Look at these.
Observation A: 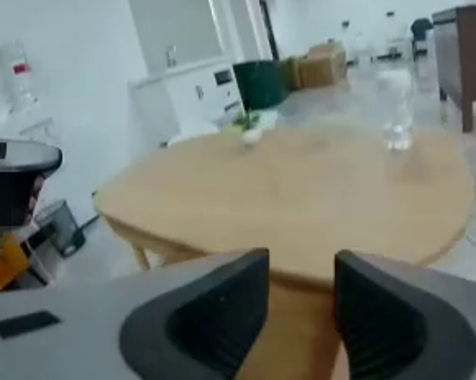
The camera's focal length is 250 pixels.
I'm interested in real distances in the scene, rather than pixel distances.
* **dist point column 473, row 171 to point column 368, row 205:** 0.99 meters
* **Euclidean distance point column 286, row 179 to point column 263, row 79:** 2.92 meters
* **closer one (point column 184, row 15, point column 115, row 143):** point column 115, row 143
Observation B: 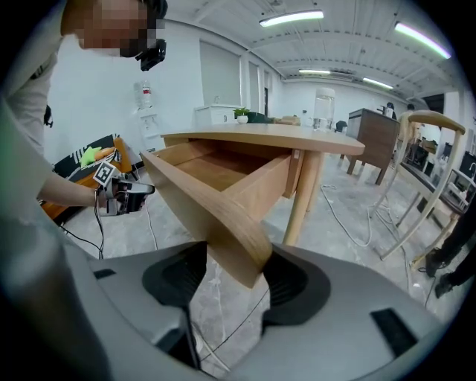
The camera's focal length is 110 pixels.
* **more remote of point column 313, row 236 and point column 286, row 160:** point column 313, row 236
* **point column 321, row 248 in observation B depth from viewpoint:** 0.41 meters
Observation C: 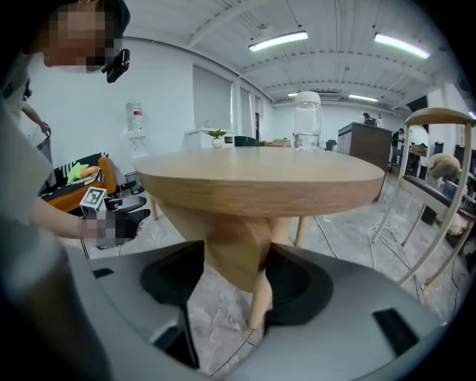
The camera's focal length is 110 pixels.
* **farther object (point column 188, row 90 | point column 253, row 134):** point column 253, row 134
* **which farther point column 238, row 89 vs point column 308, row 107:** point column 238, row 89
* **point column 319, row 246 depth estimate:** 0.46 meters
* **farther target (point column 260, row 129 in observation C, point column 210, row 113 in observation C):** point column 260, row 129 in observation C
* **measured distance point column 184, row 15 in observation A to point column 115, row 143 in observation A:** 1.87 meters
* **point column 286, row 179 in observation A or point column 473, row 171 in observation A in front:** point column 286, row 179 in observation A
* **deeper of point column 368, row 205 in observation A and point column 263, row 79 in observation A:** point column 263, row 79 in observation A
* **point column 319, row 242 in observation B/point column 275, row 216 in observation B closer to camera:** point column 319, row 242 in observation B
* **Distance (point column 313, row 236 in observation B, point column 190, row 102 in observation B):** 2.65 meters
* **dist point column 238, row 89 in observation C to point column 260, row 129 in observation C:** 1.99 meters
